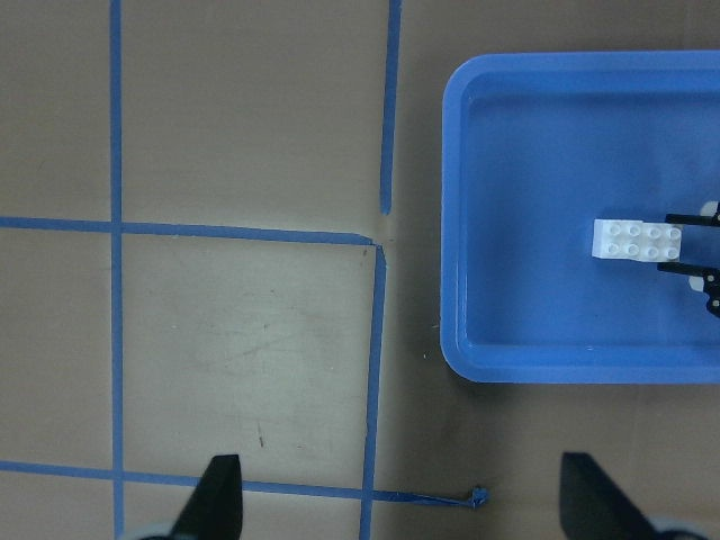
camera to the spot at 390,352 distance pls
Roughly is fine.
474 millimetres

distance from camera to the spot at 619,119? Roughly is fine.
437 millimetres

From this vantage point, how far off is the spot at 420,176? Roughly is fine.
454 millimetres

How far is the spot at 685,392 from me, looking through this camera? Roughly is fine.
464 millimetres

